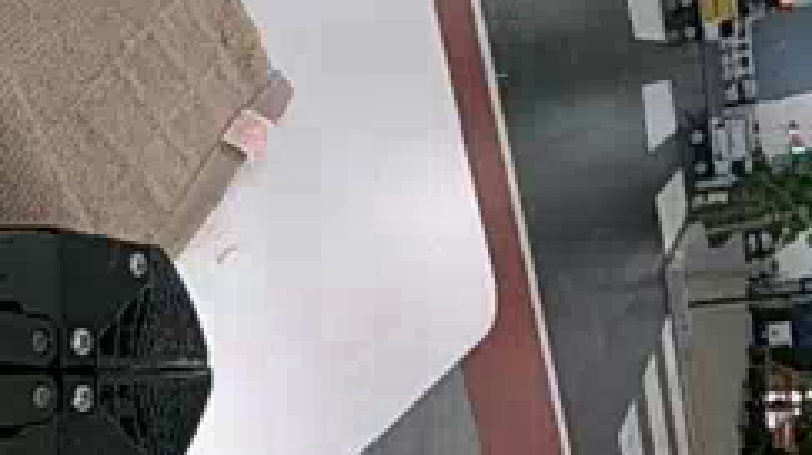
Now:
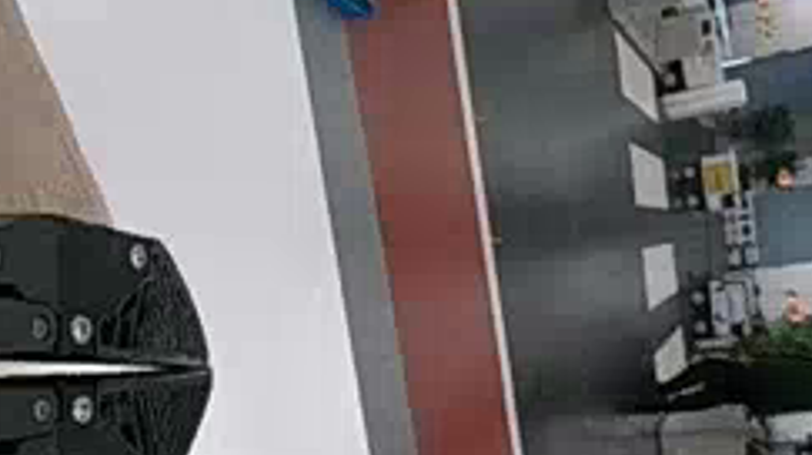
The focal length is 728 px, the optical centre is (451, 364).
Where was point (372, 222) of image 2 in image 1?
hidden
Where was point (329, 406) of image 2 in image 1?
[445, 164]
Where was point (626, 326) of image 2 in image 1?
[629, 169]
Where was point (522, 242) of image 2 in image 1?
[527, 81]
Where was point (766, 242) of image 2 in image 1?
[765, 73]
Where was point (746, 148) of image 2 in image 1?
out of view
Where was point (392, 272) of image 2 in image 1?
hidden
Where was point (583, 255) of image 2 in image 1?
[584, 93]
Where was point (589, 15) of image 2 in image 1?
out of view
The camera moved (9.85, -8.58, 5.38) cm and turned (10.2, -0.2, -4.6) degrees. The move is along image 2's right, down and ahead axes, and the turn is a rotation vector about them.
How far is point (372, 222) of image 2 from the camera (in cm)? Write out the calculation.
Match in image 1: hidden, so can't triangulate
Depth ≈ 228.0 cm
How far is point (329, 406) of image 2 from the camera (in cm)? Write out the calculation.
Match in image 1: (445, 164)
Lens distortion: small
With the camera's turn undone = (445, 164) rotated by (-10.2, 0.2, 4.6) degrees = (458, 298)
Shift in x = 458 - 329 = 129 px
Pixels from centre = 458 - 451 = 7 px
Depth = (focal length · move right - pixels from centre · move ahead) / shift = (728 · 9.85 - 7 · 5.38) / 129 = (7170.8 - 37.66) / 129 = 7133.14 / 129 = 55.3 cm
